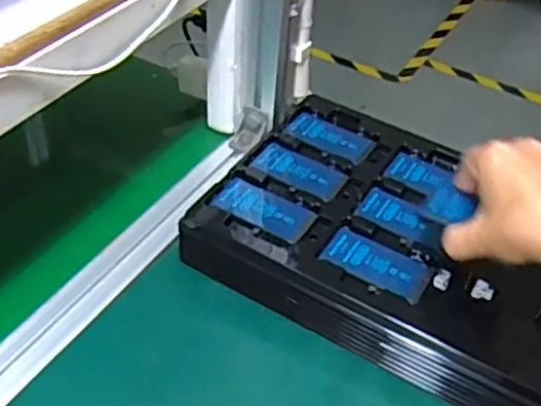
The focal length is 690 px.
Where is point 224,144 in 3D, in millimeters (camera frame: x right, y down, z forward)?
(-49, -62, 737)

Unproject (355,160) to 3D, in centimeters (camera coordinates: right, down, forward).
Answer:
(8.1, -4.0, 66.3)

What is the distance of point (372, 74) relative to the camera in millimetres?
2231

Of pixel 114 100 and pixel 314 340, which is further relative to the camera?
pixel 114 100

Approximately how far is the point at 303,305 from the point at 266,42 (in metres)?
0.270

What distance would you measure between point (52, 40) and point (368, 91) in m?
1.822

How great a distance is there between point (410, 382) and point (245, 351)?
5.09 inches

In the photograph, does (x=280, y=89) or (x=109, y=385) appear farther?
(x=280, y=89)

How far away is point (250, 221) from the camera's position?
58.1 cm

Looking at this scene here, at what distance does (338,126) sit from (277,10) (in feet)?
0.415

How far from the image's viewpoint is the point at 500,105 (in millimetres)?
2195

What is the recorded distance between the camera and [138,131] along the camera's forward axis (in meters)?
1.065

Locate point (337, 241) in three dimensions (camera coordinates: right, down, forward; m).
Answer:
(0.055, 0.032, 0.577)

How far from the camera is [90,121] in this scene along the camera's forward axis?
1020 millimetres

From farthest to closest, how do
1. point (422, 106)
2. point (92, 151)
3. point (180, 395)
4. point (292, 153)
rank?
point (422, 106)
point (92, 151)
point (292, 153)
point (180, 395)

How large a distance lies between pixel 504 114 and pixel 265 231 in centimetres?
179.5

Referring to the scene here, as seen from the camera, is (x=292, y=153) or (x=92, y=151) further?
(x=92, y=151)

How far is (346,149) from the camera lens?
0.670 m

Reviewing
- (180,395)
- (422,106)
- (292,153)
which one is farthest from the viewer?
(422,106)

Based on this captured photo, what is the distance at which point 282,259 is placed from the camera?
0.567 metres

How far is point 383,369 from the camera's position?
1.768ft

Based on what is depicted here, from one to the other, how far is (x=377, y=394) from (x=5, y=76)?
345 mm

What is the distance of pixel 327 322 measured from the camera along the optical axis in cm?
55.4
